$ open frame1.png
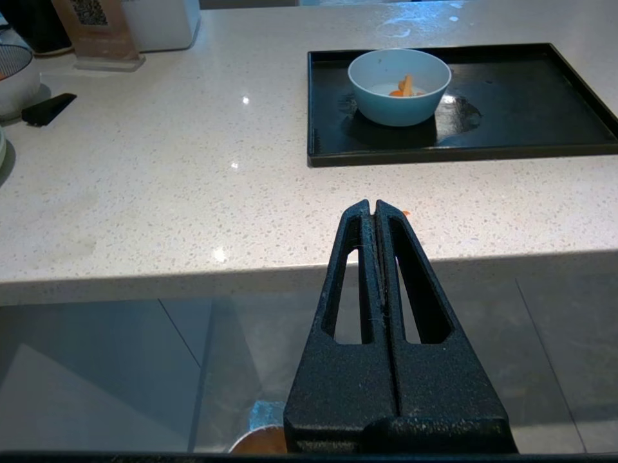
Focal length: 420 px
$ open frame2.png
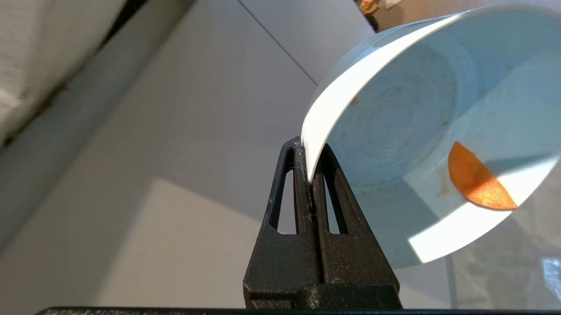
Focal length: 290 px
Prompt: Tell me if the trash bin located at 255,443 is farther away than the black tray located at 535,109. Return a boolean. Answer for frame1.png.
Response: True

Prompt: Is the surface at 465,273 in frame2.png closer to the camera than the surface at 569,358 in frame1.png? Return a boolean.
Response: True

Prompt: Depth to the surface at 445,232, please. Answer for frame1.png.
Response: Around 39.0 cm.

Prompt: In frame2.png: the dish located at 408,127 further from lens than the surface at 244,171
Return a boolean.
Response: False

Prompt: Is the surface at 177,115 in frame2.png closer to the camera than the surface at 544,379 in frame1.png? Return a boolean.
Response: True

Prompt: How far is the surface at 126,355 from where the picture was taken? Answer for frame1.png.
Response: Around 65.0 cm.

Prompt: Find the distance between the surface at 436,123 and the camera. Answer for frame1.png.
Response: Around 50.2 cm.

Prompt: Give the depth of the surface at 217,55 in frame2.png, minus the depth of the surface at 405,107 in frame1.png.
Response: -18.3 cm.

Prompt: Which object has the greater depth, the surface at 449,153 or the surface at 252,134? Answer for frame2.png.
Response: The surface at 252,134.

